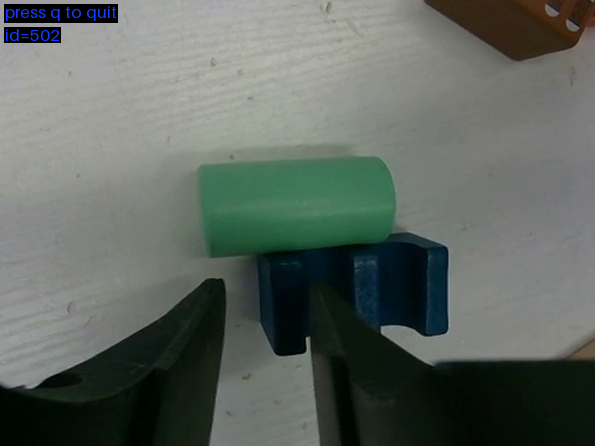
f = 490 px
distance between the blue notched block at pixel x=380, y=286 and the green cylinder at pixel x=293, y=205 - 3.9 cm
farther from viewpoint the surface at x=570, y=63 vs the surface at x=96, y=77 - The surface at x=570, y=63
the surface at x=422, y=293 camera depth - 15.6 cm
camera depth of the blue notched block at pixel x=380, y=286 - 15.5 cm
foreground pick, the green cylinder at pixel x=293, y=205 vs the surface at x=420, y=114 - The green cylinder at pixel x=293, y=205
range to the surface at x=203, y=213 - 14.1 cm
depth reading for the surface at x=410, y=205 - 18.6 cm
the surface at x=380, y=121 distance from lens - 17.6 cm
